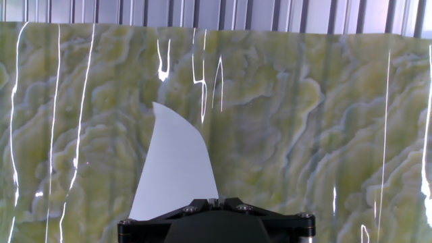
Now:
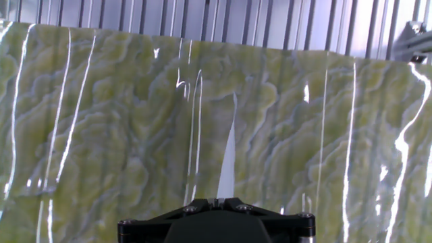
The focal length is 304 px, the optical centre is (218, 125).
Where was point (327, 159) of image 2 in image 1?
[390, 178]
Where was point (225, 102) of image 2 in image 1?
[253, 107]
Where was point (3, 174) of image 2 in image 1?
[3, 198]
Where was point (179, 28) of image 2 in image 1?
[191, 16]
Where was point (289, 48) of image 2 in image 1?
[335, 33]
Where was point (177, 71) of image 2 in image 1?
[191, 71]
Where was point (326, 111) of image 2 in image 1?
[389, 113]
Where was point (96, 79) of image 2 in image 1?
[94, 85]
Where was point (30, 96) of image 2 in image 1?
[24, 108]
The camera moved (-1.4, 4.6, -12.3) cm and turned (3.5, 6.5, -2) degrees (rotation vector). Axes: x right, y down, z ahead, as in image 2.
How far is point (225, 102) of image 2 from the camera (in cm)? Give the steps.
Same point in image 1: (253, 107)
Lens distortion: small
With the camera's turn undone = (253, 107) rotated by (-3.5, -6.5, 2) degrees = (219, 126)
Shift in y = 126 − 102 = 24 px
Pixels from centre = 126 − 125 = 1 px
Depth = (focal length × move down − pixels from centre × move ahead) / shift = (304 × 4.6 − 1 × (-12.3)) / 24 = (1398.4 − (-12.3)) / 24 = 1410.7 / 24 = 58.8 cm
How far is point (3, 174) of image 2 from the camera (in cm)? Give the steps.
Same point in image 1: (3, 198)
Lens distortion: small
With the camera's turn undone = (3, 198) rotated by (-3.5, -6.5, 2) degrees = (-61, 217)
Shift in x = -61 − 3 = -64 px
Pixels from centre = -61 − 218 = -279 px
Depth = (focal length × move right − pixels from centre × move ahead) / shift = (304 × (-1.4) − (-279) × (-12.3)) / (-64) = (-425.6 − 3431.7) / (-64) = -3857.3 / (-64) = 60.3 cm
